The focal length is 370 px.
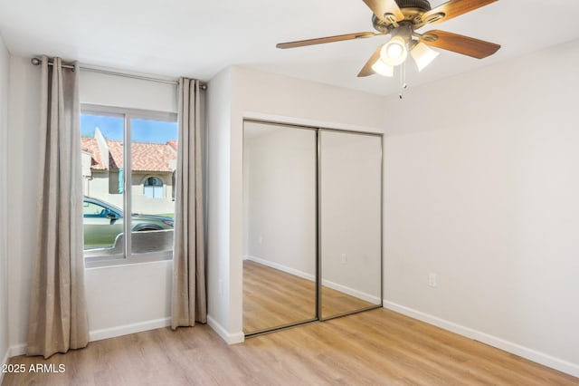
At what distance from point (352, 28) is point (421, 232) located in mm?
2256

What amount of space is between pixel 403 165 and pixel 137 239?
2.88 meters

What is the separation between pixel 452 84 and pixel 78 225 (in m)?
3.65

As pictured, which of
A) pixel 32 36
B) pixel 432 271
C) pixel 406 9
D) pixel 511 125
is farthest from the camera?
pixel 432 271

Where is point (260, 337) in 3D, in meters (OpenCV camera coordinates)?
(-0.27, 1.32, 3.40)

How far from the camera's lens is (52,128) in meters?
3.05

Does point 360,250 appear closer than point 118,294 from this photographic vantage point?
No

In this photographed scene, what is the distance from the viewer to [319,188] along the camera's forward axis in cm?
385

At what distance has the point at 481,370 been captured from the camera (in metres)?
2.80

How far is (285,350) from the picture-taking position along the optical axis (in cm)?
314

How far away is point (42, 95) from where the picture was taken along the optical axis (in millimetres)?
3037

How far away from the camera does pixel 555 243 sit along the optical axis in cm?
285

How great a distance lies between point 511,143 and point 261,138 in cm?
218

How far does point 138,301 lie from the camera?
354 centimetres

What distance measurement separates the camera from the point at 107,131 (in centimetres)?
351

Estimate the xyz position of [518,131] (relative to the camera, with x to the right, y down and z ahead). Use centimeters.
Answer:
(191, -51, 308)

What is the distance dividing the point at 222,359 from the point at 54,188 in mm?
1951

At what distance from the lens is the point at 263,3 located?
2195 mm

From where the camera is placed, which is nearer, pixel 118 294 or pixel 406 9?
pixel 406 9

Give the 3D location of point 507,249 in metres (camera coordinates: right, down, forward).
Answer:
(1.85, 0.48, 3.14)

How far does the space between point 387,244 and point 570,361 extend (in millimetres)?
1900

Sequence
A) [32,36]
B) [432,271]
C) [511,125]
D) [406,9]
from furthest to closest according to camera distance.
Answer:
1. [432,271]
2. [511,125]
3. [32,36]
4. [406,9]
